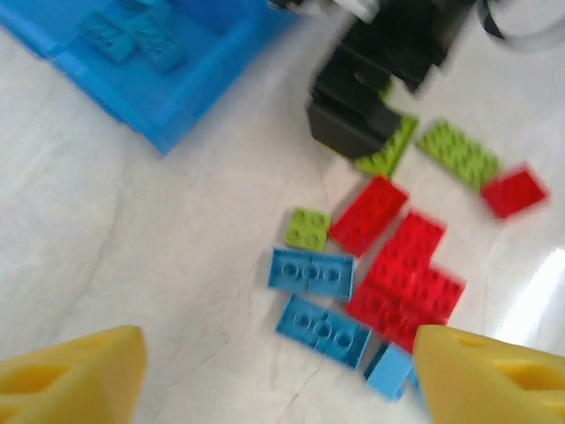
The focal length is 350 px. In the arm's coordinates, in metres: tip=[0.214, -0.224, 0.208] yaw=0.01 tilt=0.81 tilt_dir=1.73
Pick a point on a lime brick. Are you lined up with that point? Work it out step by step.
Lime brick: pixel (309, 227)
Spot straight below the gripper: (314, 340)
Error right in the picture: about -0.001 m
Error up in the picture: about 0.085 m
Picture right, in the arm's axes = (cos(yaw), sin(yaw)) = (cos(0.01), sin(0.01)) = (1.000, 0.010)
Picture up, in the arm's axes = (-sin(yaw), cos(yaw)) = (-0.010, 1.000)
Move = error right * picture right + error up * picture up = -0.001 * (1.000, 0.010) + 0.085 * (-0.010, 1.000) = (-0.002, 0.085) m
Target = tip + move = (0.214, -0.224) + (-0.002, 0.085) = (0.212, -0.139) m
Distance to move = sqrt((-0.002)^2 + 0.085^2) = 0.085 m
Lined up (within 0.02 m)? 0.085 >= 0.02, so no
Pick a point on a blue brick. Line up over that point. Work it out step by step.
Blue brick: pixel (334, 335)
Spot straight below the gripper: (314, 340)
Error right in the picture: about 0.013 m
Error up in the picture: about 0.003 m
Picture right, in the arm's axes = (cos(yaw), sin(yaw)) = (cos(0.01), sin(0.01)) = (1.000, 0.010)
Picture up, in the arm's axes = (-sin(yaw), cos(yaw)) = (-0.010, 1.000)
Move = error right * picture right + error up * picture up = 0.013 * (1.000, 0.010) + 0.003 * (-0.010, 1.000) = (0.013, 0.003) m
Target = tip + move = (0.214, -0.224) + (0.013, 0.003) = (0.227, -0.221) m
Distance to move = sqrt(0.013^2 + 0.003^2) = 0.013 m
Lined up already (within 0.02 m)? 0.013 < 0.02, so yes
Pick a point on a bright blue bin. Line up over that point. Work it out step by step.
Bright blue bin: pixel (221, 43)
Spot straight below the gripper: (314, 340)
Error right in the picture: about -0.069 m
Error up in the picture: about 0.243 m
Picture right, in the arm's axes = (cos(yaw), sin(yaw)) = (cos(0.01), sin(0.01)) = (1.000, 0.010)
Picture up, in the arm's axes = (-sin(yaw), cos(yaw)) = (-0.010, 1.000)
Move = error right * picture right + error up * picture up = -0.069 * (1.000, 0.010) + 0.243 * (-0.010, 1.000) = (-0.071, 0.242) m
Target = tip + move = (0.214, -0.224) + (-0.071, 0.242) = (0.143, 0.018) m
Distance to move = sqrt((-0.071)^2 + 0.242^2) = 0.252 m
Lined up already (within 0.02 m)? 0.252 >= 0.02, so no
